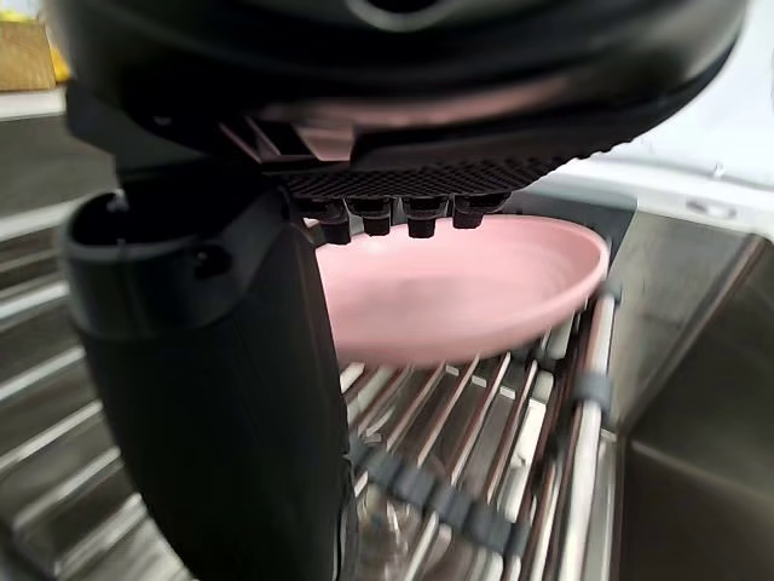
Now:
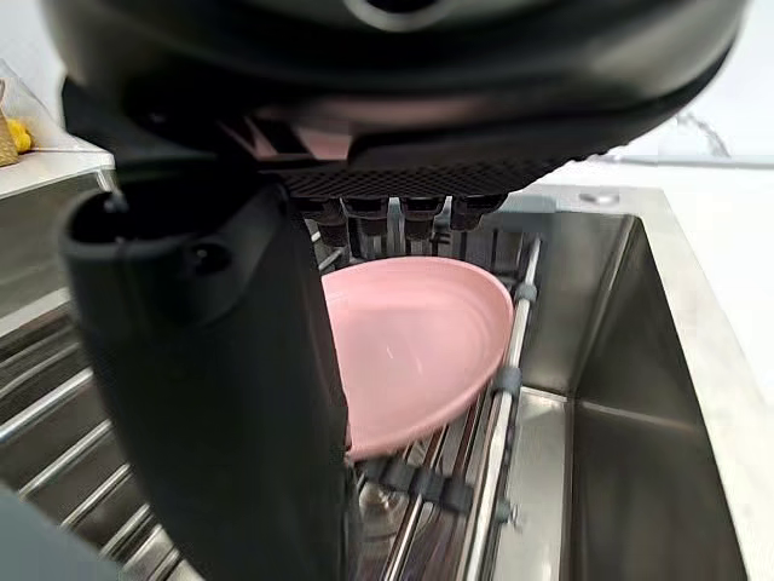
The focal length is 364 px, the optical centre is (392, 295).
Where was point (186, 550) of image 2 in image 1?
on the gripper
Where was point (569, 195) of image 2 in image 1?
[674, 200]
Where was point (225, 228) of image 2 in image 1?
on the gripper
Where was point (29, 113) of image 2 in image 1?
hidden
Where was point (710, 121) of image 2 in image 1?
out of view
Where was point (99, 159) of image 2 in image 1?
hidden
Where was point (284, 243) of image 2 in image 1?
on the gripper
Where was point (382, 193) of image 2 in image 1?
on the gripper
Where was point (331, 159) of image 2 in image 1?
on the gripper
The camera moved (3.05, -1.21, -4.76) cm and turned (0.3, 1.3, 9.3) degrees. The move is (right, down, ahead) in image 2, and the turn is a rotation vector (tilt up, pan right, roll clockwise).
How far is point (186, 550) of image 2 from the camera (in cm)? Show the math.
Match in image 1: it moves with the camera, so can't triangulate
Estimated depth ≈ 6.4 cm
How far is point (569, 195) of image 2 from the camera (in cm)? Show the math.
Match in image 1: (674, 200)
Lens distortion: small
Corrected for the turn = (674, 200) rotated by (-0.3, -1.3, -9.3) degrees = (642, 161)
Disparity in x = 642 - 569 = 73 px
Pixels from centre = 642 - 392 = 250 px
Depth = (focal length · move right - pixels from centre · move ahead) / disparity = (364 · 3.05 - 250 · (-4.76)) / 73 = (1110.2 - (-1190)) / 73 = 2300.2 / 73 = 31.5 cm
